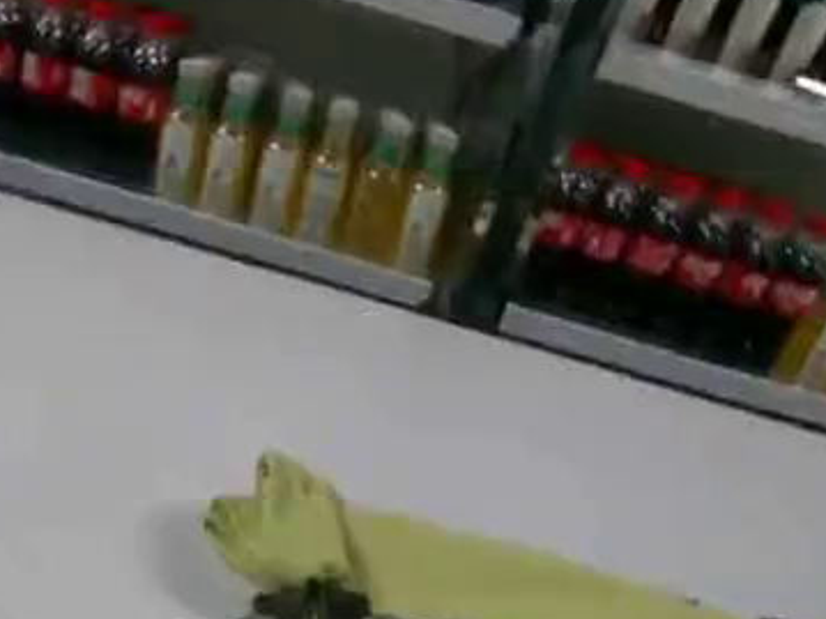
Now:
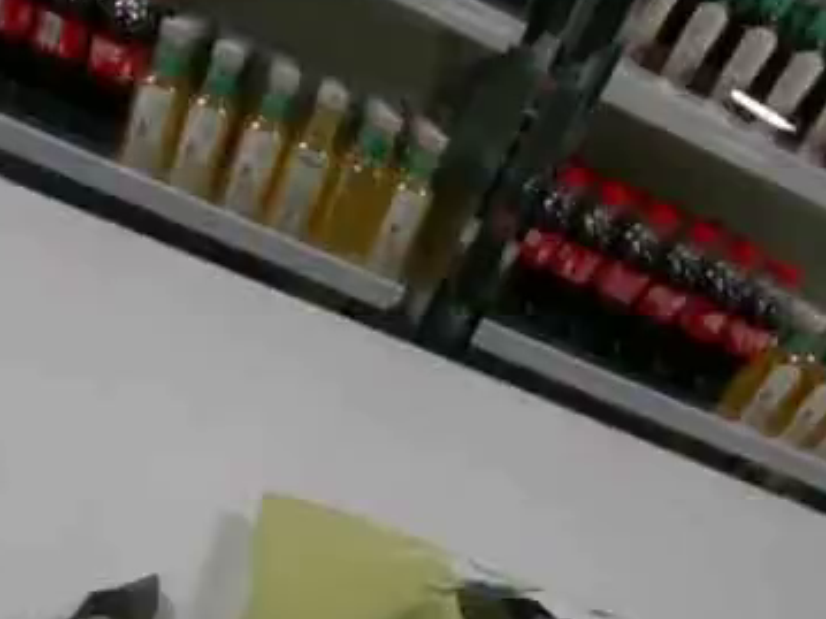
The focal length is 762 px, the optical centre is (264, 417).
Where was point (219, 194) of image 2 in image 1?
[247, 214]
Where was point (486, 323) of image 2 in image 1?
[515, 309]
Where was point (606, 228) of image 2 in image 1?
[628, 204]
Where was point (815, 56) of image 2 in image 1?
[824, 6]
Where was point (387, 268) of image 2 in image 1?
[414, 266]
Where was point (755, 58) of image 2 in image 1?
[761, 17]
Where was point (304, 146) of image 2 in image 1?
[322, 159]
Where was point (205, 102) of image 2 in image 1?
[225, 130]
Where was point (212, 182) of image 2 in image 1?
[239, 204]
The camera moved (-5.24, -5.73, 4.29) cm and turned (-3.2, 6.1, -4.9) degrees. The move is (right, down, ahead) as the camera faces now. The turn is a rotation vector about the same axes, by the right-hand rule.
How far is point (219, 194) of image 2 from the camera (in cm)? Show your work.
In image 1: (247, 214)
Lens distortion: small
Without the rotation = (247, 214) rotated by (3.2, -6.1, 4.9) degrees = (184, 162)
Disparity in x = 184 - 219 = -35 px
Pixels from centre = 184 - 264 = -80 px
Depth = (focal length · move right - pixels from centre · move ahead) / disparity = (762 · (-5.24) - (-80) · 4.29) / (-35) = (-3992.88 - (-343.2)) / (-35) = -3649.68 / (-35) = 104.3 cm
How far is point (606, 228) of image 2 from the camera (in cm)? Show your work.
In image 1: (628, 204)
Lens distortion: small
Without the rotation = (628, 204) rotated by (3.2, -6.1, 4.9) degrees = (556, 196)
Disparity in x = 556 - 606 = -50 px
Pixels from centre = 556 - 264 = 292 px
Depth = (focal length · move right - pixels from centre · move ahead) / disparity = (762 · (-5.24) - 292 · 4.29) / (-50) = (-3992.88 - 1252.68) / (-50) = -5245.56 / (-50) = 104.9 cm
